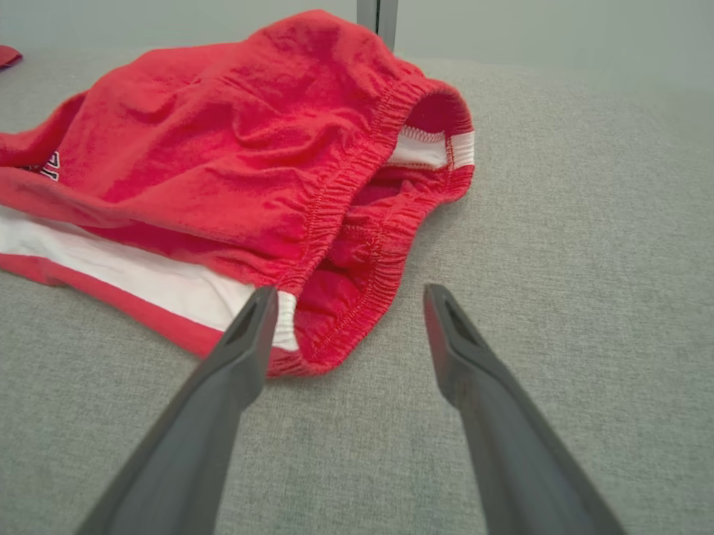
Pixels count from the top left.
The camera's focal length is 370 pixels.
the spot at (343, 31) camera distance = 19.2 centimeters
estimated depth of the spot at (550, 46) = 66.3 centimeters
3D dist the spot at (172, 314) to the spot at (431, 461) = 13.4 centimeters
